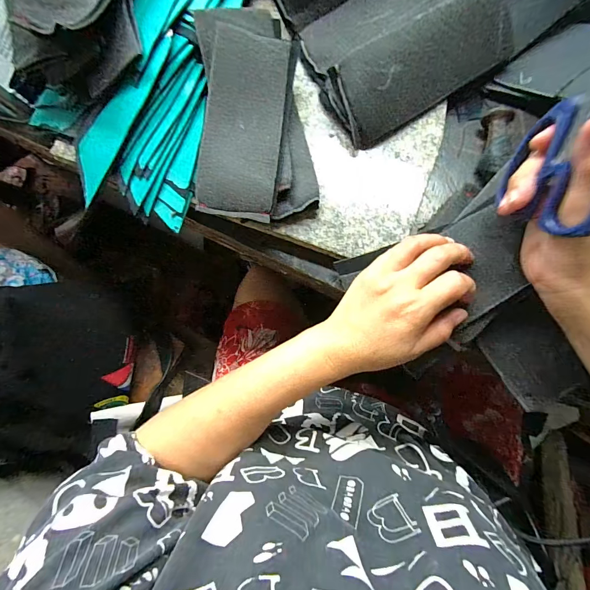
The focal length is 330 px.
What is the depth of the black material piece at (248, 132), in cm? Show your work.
Edges: (254, 34), (229, 215)
True size ≈ 17.8 cm
Size in pixels = √((254 − 229)² + (215 − 34)²) = 183 px
Distance = focal length × true size / size in pixels = 330 × 17.8 / 183 = 32.1 cm
